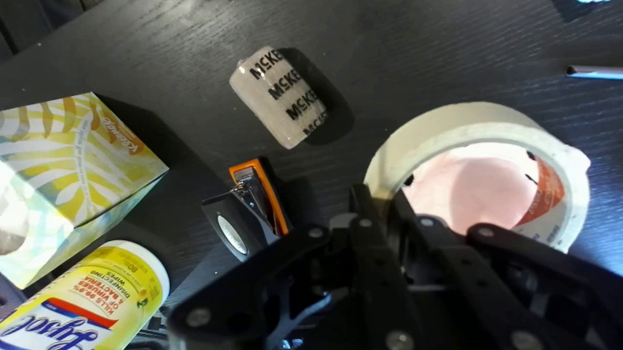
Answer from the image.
(1) What is the distance between the camera and point 121,25? No need to be exact. Write numbers in words.
Solution: Thirty-five centimetres
(2) Depth of point 275,281 from the viewer? No need to be exact. Write numbers in words.
Solution: Ten centimetres
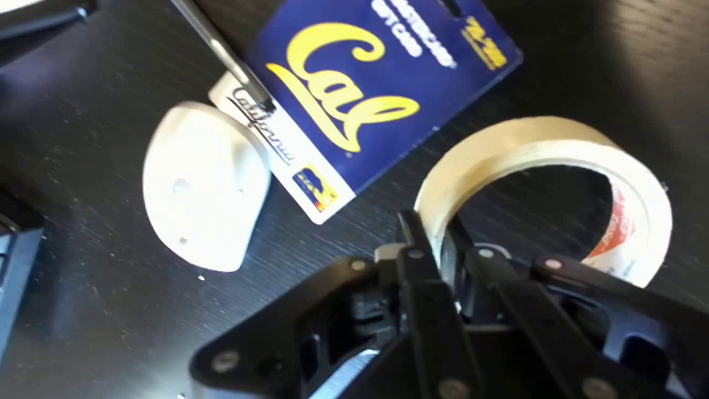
(3) What is the distance between the camera and point 472,265? No need to be exact. Write numbers in words.
Solution: Thirteen centimetres
(4) Depth of point 642,265 from the viewer? No need to be exact. Write numbers in words.
Solution: Sixteen centimetres
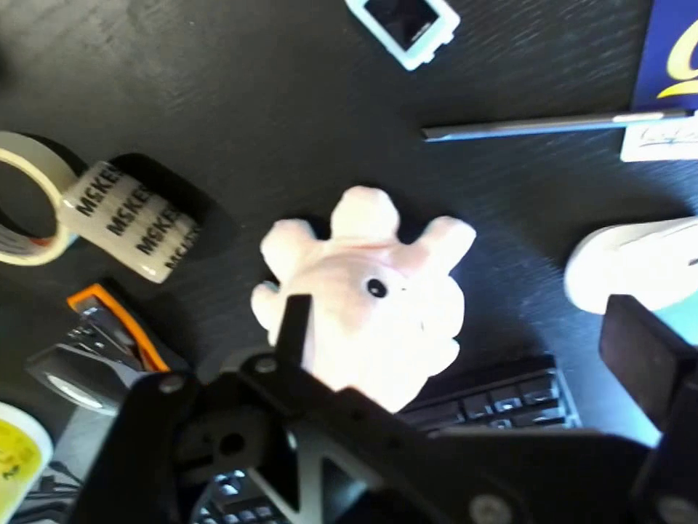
(5) What is the distance between the camera and point 179,274? No need to be exact. Write numbers in words.
Solution: Forty-two centimetres
(6) Depth of point 337,105 from the viewer? No need to be exact. Write numbers in words.
Solution: Thirty-three centimetres
